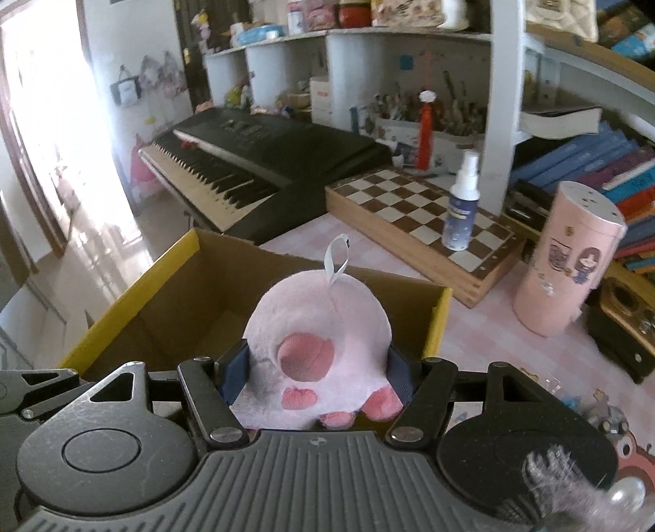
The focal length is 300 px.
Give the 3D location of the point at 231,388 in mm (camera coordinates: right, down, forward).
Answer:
(-33, 42, 96)

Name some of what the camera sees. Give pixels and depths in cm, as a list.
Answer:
- wooden chessboard [414, 221]: 39.2 cm
- pink cylindrical canister [567, 262]: 23.3 cm
- pink chequered bench [484, 324]: 31.5 cm
- spray bottle [464, 204]: 30.1 cm
- plush pig [319, 324]: 10.8 cm

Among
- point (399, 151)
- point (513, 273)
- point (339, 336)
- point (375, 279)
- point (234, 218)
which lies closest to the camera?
point (339, 336)

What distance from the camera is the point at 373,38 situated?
597 millimetres

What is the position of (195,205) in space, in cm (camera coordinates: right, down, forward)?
(-25.5, -11.8, 54.9)

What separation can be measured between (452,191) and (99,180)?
288.3 cm

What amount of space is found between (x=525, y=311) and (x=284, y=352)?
1.037 ft

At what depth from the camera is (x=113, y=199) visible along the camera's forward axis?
7.380 feet

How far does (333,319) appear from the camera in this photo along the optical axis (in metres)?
0.11

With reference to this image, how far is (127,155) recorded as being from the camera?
1.90 meters

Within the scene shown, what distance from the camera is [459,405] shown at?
0.802ft

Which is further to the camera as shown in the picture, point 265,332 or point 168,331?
point 168,331

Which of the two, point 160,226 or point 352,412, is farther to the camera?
point 160,226

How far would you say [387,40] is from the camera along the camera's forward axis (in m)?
0.62

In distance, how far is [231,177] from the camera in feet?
1.98

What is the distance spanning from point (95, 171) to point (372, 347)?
2.95m

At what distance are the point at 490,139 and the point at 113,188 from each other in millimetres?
2813

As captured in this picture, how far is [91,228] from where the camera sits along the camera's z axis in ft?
6.88
